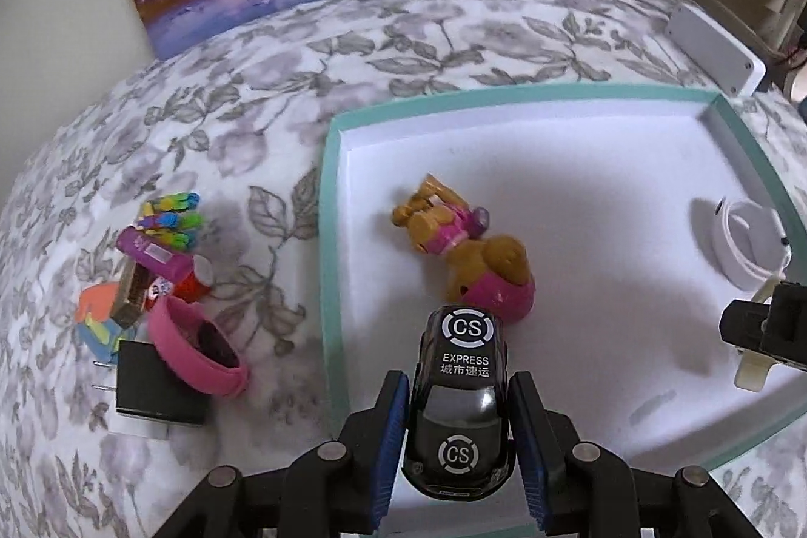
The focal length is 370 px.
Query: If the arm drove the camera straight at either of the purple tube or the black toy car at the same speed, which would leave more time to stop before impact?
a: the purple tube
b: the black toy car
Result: a: the purple tube
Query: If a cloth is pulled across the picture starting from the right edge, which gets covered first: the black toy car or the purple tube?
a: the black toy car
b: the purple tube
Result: a: the black toy car
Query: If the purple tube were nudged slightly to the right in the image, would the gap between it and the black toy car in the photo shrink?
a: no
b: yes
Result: b: yes
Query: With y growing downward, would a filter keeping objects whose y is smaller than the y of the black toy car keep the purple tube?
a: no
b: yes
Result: b: yes
